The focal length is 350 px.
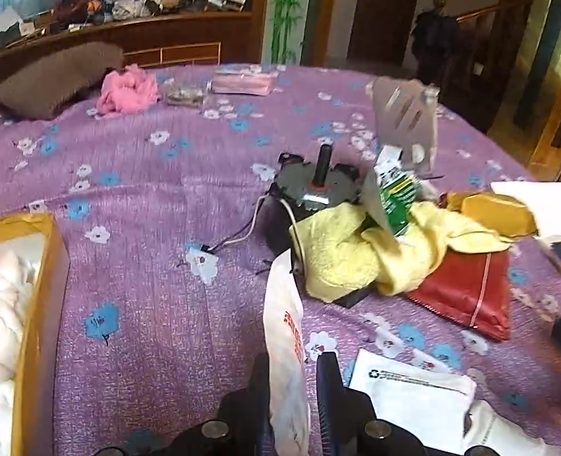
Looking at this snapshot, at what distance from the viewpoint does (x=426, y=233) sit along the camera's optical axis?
20.9 cm

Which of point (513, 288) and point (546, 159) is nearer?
point (513, 288)

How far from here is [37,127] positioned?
1.280 ft

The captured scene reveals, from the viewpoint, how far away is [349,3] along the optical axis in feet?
10.915

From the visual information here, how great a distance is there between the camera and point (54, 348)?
156 millimetres

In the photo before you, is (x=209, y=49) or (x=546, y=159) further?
(x=546, y=159)

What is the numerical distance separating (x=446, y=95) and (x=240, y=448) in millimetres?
3462

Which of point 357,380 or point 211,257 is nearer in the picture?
point 357,380

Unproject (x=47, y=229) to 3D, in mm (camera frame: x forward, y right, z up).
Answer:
(195, -156, 4)

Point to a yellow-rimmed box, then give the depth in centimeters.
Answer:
[37, 310], 14.2 centimeters

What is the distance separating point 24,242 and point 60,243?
32mm

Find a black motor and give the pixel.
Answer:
(312, 186)

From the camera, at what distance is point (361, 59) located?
380.4 cm

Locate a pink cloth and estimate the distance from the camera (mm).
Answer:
(127, 88), 441 mm

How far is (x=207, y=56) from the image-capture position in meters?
1.047

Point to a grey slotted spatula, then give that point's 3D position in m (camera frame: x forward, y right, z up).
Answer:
(405, 125), at (0.243, 0.093, 0.080)

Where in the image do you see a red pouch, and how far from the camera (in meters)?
[470,288], 0.203 meters

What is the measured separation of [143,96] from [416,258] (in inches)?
16.73

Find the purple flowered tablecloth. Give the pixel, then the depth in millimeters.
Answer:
(155,310), 191 millimeters

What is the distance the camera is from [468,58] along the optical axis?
263.5 cm

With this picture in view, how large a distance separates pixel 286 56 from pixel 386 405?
4.482 ft

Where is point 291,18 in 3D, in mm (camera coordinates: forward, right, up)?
(1168, 33, 816)

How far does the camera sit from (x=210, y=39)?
1011mm
